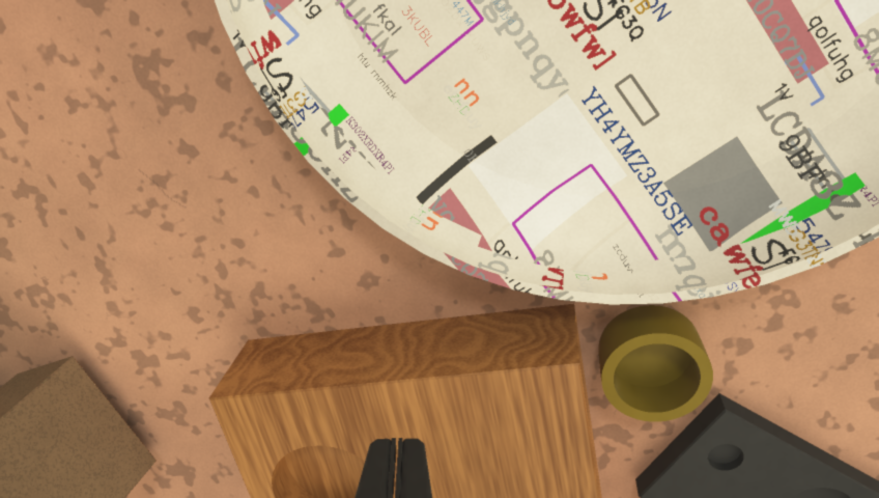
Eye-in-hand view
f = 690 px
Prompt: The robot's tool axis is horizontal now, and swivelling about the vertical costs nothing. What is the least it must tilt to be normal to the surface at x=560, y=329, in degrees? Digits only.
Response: 0

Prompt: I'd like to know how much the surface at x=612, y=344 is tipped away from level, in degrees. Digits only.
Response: 90

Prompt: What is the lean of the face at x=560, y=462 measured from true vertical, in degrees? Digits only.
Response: 90

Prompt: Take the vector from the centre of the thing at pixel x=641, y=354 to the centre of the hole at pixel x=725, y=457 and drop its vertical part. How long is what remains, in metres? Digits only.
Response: 0.042

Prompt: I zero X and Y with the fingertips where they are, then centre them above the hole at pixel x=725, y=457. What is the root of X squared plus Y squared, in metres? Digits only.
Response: 0.101

